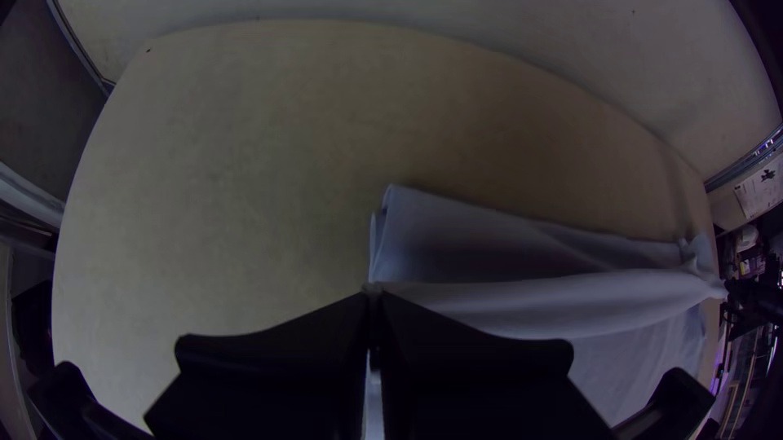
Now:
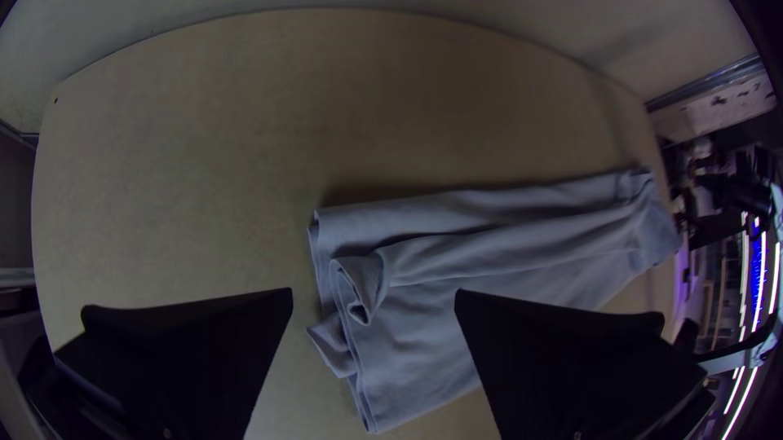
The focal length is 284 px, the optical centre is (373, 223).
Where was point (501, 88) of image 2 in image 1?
[579, 136]
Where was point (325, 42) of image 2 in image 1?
[421, 61]
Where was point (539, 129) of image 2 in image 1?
[612, 183]
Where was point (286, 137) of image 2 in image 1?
[374, 131]
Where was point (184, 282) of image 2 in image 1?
[226, 243]
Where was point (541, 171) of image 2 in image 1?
[612, 223]
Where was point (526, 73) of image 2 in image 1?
[602, 128]
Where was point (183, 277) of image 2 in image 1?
[227, 238]
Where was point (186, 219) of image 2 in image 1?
[250, 182]
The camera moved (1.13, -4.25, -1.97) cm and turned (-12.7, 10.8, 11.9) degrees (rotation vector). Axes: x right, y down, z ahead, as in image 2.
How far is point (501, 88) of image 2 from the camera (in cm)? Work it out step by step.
Same point in image 1: (579, 136)
Lens distortion: too large to triangulate
Depth ≈ 27.4 cm
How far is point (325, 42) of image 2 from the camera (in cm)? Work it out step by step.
Same point in image 1: (421, 61)
Lens distortion: too large to triangulate
Depth ≈ 22.2 cm
